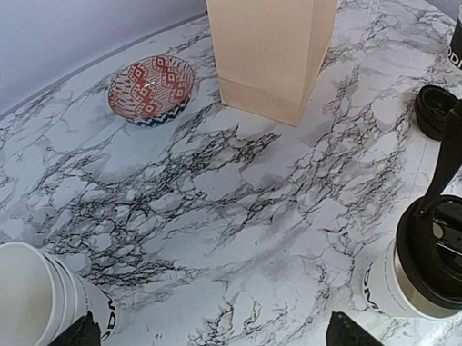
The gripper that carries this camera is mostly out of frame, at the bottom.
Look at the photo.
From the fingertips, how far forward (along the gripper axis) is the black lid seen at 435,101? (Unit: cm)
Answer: 30.3 cm.
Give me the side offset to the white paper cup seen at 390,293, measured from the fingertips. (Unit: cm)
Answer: 13.5 cm right.
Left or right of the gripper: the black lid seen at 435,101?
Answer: Right.
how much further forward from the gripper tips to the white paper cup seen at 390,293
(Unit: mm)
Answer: 75 mm.
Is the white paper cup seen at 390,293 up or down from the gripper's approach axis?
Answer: Down.
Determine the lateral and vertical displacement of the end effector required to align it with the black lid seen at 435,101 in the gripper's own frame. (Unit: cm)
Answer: 32.3 cm right, then 3.7 cm up.
